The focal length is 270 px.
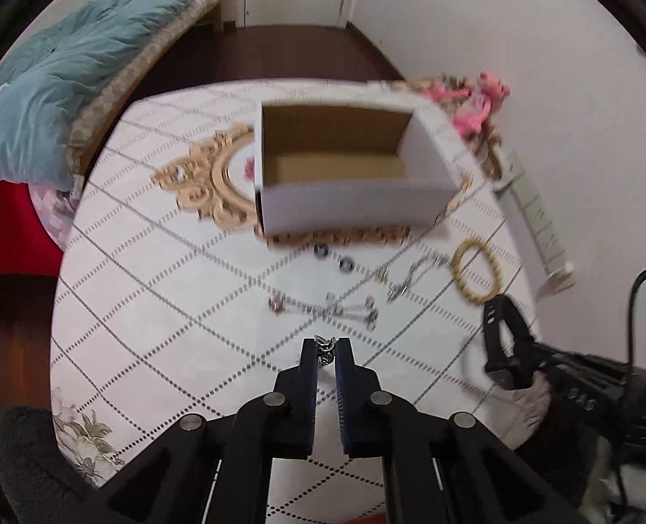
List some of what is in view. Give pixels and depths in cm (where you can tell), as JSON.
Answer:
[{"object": "blue blanket", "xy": [53, 87]}, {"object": "dark wood floor", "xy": [305, 52], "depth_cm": 132.5}]

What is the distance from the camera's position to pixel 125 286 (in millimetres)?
207

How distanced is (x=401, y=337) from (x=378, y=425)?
171 millimetres

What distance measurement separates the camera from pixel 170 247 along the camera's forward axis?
23.1 cm

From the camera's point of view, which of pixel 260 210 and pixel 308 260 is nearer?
pixel 260 210

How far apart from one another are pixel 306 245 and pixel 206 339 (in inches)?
4.86

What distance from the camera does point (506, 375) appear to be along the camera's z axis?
0.482ft

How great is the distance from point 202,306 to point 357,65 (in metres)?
1.686

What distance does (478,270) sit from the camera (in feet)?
0.882

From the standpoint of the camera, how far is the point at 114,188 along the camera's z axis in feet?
0.821

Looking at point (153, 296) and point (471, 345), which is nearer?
point (153, 296)

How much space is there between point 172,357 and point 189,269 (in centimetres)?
8.0

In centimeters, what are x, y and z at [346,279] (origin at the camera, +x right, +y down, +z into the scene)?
(2.1, 1.5, 24.3)

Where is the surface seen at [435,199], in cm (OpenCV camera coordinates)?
(10.6, -6.0, 23.5)

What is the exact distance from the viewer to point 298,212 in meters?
0.220

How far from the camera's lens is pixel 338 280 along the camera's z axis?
0.791 feet

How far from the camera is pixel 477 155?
73.6cm

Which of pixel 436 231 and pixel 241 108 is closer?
pixel 436 231
